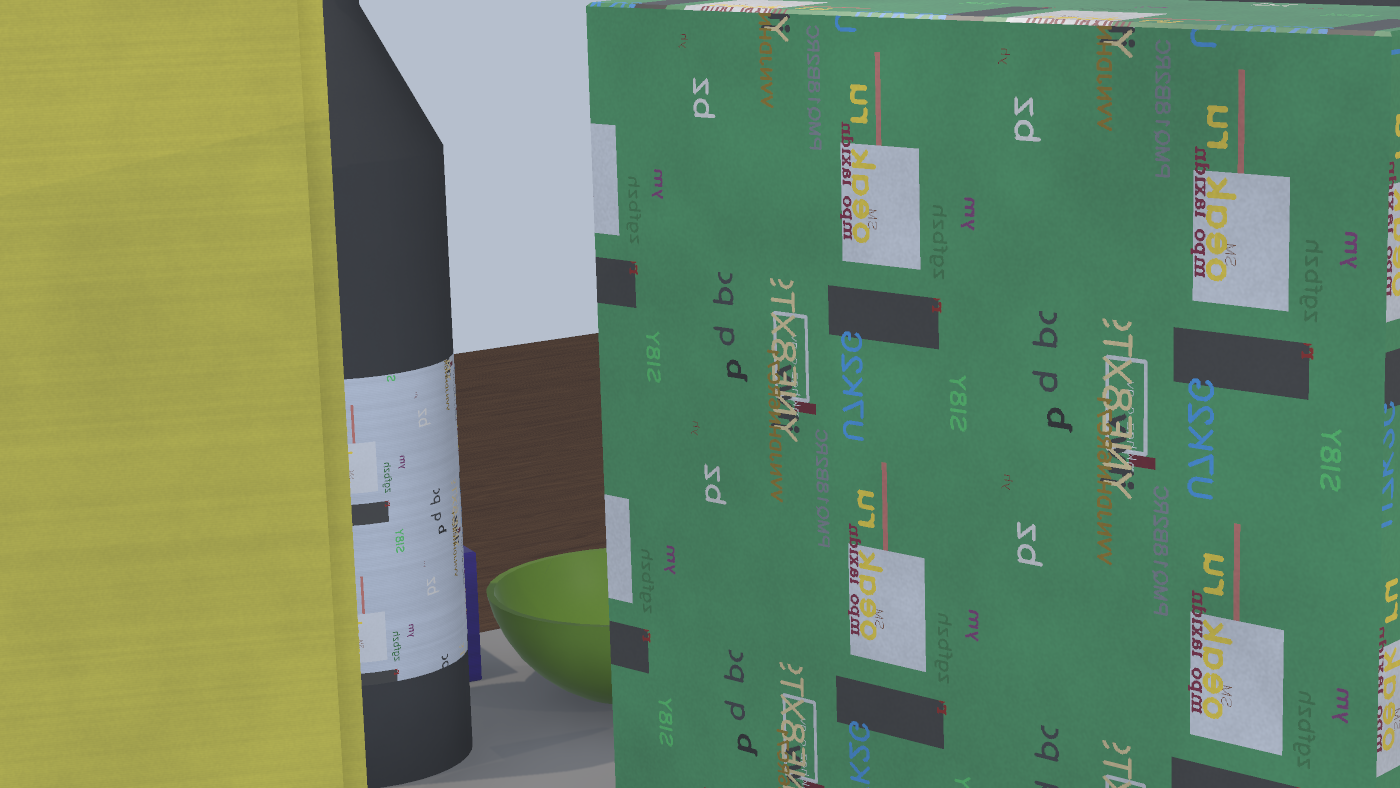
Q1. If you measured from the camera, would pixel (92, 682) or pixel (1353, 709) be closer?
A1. Pixel (1353, 709)

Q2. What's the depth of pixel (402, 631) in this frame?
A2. 1035 mm

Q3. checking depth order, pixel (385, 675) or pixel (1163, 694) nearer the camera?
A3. Pixel (1163, 694)

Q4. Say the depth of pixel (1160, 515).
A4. 524 mm

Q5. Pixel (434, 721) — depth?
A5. 1050 mm

